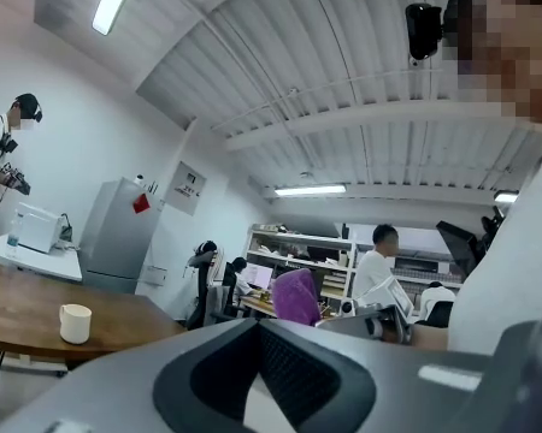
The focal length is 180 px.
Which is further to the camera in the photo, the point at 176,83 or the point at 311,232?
the point at 311,232

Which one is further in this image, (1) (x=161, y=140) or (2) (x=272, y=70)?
(1) (x=161, y=140)

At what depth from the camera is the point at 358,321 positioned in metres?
0.180

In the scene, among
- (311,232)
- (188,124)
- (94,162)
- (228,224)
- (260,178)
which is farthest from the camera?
(311,232)

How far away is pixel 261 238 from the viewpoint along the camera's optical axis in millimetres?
3953

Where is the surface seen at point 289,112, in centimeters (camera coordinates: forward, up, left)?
(214.4, 131.7, -25.0)

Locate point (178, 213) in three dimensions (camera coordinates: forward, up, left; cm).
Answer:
(229.0, 5.3, 125.4)

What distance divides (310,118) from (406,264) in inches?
113.43

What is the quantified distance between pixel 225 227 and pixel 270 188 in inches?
62.87

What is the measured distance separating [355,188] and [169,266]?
135.90 inches

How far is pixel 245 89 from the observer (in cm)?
194.9

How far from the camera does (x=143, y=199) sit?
1.519m

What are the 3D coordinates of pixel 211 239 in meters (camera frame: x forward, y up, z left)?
(2.841, -0.381, 0.973)

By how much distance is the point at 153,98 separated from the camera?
2.052m

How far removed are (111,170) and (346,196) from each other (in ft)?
12.974

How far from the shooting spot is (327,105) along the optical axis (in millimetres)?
1943

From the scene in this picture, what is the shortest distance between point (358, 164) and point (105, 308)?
3.346 meters

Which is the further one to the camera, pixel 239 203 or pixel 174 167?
pixel 239 203

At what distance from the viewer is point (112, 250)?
4.114 ft

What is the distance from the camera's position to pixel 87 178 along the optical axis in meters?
1.431

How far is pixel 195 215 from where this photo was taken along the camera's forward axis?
2539mm

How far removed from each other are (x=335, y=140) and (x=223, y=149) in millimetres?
1802

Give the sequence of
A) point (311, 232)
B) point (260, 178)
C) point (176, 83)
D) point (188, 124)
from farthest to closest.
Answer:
point (311, 232), point (260, 178), point (188, 124), point (176, 83)
